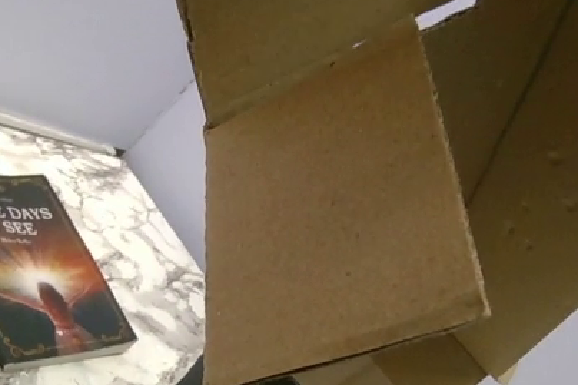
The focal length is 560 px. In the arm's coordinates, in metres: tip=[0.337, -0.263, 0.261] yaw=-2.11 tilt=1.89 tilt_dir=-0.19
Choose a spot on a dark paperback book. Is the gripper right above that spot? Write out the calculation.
Dark paperback book: at (16, 258)
Spot straight below the gripper: below the picture
Error right in the picture ≈ -0.070 m
Error up in the picture ≈ 0.326 m
Picture right, in the arm's axes = (cos(yaw), sin(yaw)) = (cos(-2.11), sin(-2.11)) = (-0.513, -0.858)
Picture up, in the arm's axes = (-sin(yaw), cos(yaw)) = (0.858, -0.513)
Move = error right · picture right + error up · picture up = -0.070 · (-0.513, -0.858) + 0.326 · (0.858, -0.513) = (0.316, -0.107) m
Target = tip + move = (0.337, -0.263) + (0.316, -0.107) = (0.653, -0.370) m
Length of the move = √(0.316² + (-0.107)²) = 0.334 m
Lined up (within 0.02 m)? 0.334 ≥ 0.02, so no
